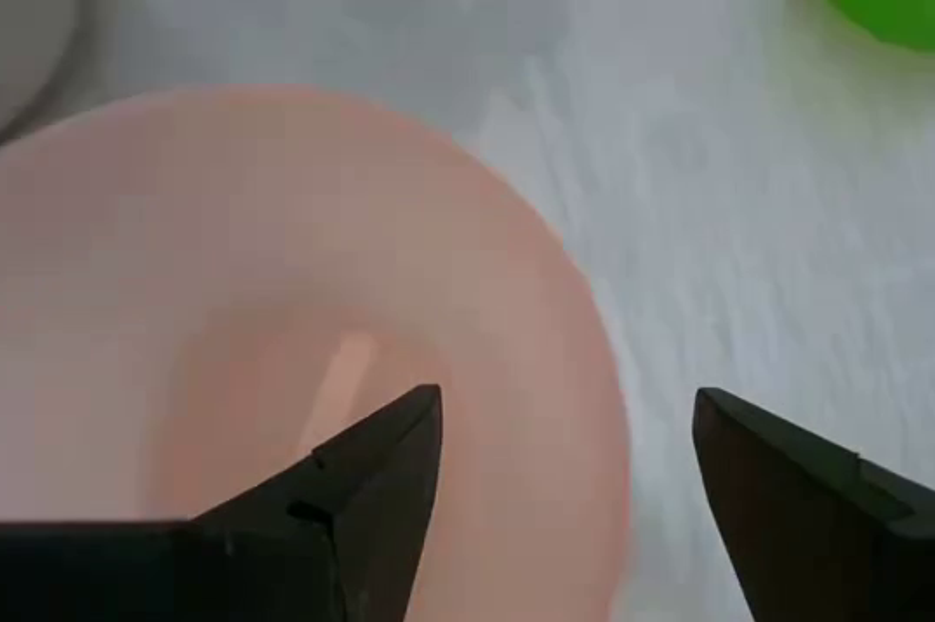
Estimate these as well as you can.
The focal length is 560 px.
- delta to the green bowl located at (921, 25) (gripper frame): right by 15.7 cm, up by 8.6 cm, forward by 15.8 cm
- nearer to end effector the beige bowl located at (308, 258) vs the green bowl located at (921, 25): the beige bowl
